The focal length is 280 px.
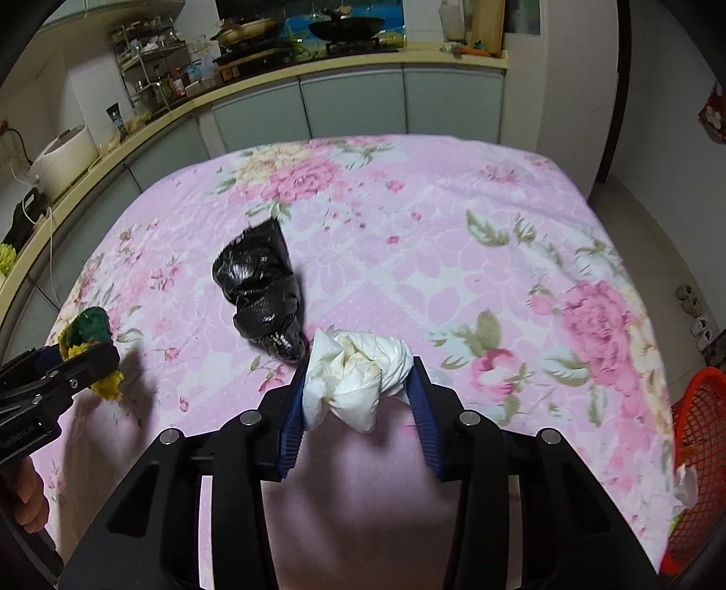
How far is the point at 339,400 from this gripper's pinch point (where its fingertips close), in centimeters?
3.5

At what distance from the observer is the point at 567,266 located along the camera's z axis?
16.3 cm

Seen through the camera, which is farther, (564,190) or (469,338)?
(564,190)

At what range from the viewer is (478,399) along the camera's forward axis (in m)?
0.125

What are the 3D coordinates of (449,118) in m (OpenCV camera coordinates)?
(0.332, -0.670, 0.849)

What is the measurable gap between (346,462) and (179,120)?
111.8 centimetres

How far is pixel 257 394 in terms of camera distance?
5.56 inches

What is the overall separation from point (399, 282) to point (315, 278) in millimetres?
57

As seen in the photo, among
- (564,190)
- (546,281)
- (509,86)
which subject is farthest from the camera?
(509,86)

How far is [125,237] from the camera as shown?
0.269m

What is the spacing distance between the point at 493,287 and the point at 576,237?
0.358 feet

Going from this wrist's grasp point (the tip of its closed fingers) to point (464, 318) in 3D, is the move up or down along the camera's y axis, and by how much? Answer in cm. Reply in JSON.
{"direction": "up", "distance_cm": 2.5}

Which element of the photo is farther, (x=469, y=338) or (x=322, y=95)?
(x=322, y=95)

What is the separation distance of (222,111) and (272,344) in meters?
1.095

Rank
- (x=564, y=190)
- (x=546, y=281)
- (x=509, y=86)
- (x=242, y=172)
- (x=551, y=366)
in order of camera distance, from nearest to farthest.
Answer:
(x=551, y=366)
(x=546, y=281)
(x=564, y=190)
(x=242, y=172)
(x=509, y=86)

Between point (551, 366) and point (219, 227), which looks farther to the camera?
point (219, 227)

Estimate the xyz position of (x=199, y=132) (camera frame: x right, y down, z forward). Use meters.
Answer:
(-0.646, -0.663, 0.837)

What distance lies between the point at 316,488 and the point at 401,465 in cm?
4.2

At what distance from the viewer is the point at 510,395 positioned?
12.3cm

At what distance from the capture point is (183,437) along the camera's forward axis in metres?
0.062

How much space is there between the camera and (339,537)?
0.303 ft

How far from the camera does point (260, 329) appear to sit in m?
0.142

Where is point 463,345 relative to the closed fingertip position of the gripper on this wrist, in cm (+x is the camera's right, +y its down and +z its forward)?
(5.5, -1.1, 1.5)

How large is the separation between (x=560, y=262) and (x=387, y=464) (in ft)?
0.583

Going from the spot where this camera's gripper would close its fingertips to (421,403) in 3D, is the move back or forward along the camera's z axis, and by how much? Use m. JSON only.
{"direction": "back", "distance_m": 0.038}

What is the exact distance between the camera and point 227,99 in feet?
2.486

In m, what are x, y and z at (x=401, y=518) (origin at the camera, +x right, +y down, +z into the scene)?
(0.019, 0.099, 0.096)
